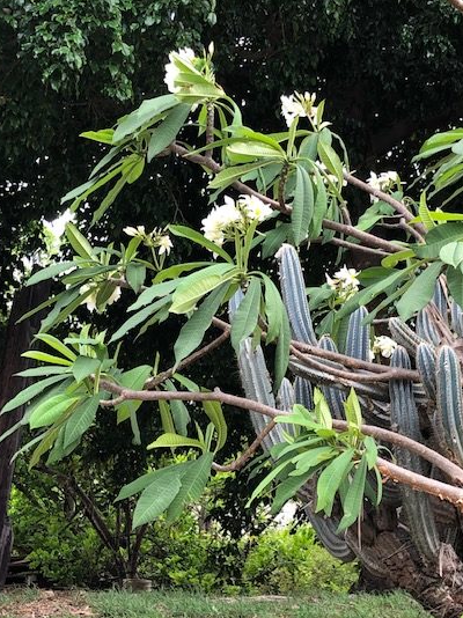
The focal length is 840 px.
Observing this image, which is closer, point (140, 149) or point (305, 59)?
point (140, 149)

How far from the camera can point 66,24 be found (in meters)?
4.28

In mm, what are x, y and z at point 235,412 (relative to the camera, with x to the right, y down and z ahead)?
(31, 791, 6411)

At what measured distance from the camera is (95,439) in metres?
7.39

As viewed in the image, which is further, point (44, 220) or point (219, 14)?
point (44, 220)

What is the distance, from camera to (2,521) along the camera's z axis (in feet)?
22.1

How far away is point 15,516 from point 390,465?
280 inches

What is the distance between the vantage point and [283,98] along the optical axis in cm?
244

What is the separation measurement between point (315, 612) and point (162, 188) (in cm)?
307

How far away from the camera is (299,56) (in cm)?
552

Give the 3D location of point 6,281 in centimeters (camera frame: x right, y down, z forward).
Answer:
(-206, -25, 774)

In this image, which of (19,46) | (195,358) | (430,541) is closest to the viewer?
(195,358)

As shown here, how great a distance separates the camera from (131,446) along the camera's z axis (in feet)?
23.7

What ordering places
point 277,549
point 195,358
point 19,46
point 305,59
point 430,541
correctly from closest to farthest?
point 195,358 → point 430,541 → point 19,46 → point 305,59 → point 277,549

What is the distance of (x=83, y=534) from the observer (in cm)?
821

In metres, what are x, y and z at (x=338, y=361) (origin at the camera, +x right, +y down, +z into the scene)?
(0.33, 0.16, 2.59)

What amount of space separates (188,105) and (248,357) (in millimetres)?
1034

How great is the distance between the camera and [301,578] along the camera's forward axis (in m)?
8.11

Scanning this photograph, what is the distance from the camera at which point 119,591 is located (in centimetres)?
577

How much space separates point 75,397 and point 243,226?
0.55 meters

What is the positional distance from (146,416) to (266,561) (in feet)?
7.71

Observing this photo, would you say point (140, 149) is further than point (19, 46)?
No

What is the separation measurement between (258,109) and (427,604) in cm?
401
